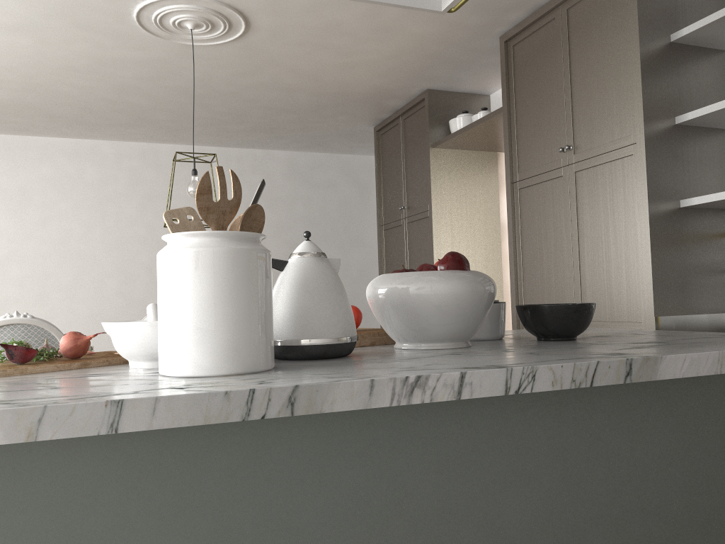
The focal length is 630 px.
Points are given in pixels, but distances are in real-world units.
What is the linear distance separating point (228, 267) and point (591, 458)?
665mm

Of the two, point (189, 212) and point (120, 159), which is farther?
point (120, 159)

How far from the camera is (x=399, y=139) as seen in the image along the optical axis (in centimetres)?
513

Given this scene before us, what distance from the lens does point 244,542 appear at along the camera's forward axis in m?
0.83

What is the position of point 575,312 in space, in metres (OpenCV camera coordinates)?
(0.45, 0.09, 1.33)

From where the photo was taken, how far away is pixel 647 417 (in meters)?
1.08

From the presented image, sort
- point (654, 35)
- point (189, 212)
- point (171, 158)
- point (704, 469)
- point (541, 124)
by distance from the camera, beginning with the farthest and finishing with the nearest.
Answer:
1. point (171, 158)
2. point (541, 124)
3. point (654, 35)
4. point (704, 469)
5. point (189, 212)

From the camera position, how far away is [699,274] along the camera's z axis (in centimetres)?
278

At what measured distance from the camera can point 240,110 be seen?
16.3 ft

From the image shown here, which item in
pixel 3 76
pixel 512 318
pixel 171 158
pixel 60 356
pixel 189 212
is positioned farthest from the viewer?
pixel 171 158

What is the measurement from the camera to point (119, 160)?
577 centimetres

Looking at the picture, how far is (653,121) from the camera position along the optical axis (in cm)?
274

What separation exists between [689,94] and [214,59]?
2.70 metres

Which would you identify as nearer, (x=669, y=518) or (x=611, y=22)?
(x=669, y=518)

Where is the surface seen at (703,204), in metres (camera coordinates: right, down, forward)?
(1.46, -0.29, 2.69)

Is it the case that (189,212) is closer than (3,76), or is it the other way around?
(189,212)

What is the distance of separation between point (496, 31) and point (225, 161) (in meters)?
3.26

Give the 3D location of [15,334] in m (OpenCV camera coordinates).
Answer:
(-1.22, 0.22, 2.22)

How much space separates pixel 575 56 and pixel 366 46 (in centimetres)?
127

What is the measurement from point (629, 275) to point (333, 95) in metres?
2.69

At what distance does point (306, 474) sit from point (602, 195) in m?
2.55

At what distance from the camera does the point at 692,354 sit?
1.00 m

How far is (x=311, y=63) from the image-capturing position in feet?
13.3
